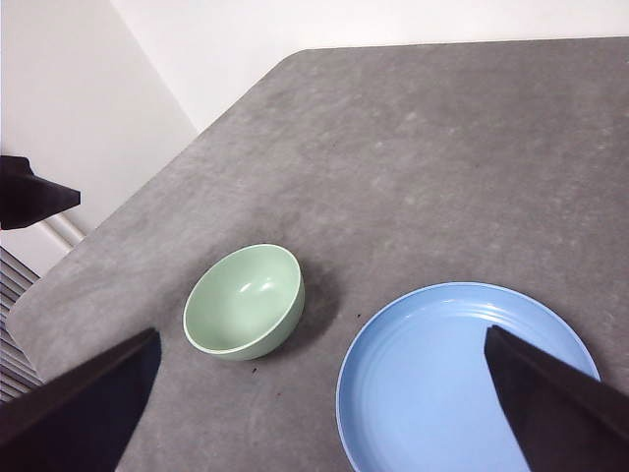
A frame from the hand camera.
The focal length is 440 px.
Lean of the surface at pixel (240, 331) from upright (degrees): 90
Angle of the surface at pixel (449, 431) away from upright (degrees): 88
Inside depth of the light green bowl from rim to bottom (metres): 0.051
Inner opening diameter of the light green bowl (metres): 0.135
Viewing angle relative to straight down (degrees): 49
